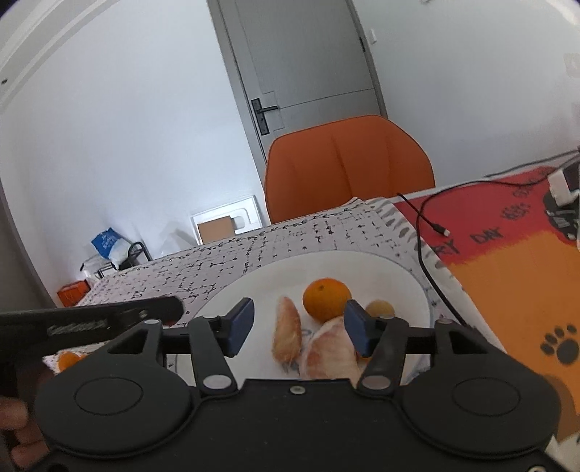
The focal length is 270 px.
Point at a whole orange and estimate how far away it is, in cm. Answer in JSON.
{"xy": [327, 299], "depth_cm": 22.4}
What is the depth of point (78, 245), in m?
1.799
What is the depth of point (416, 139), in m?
1.275
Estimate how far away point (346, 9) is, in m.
1.250
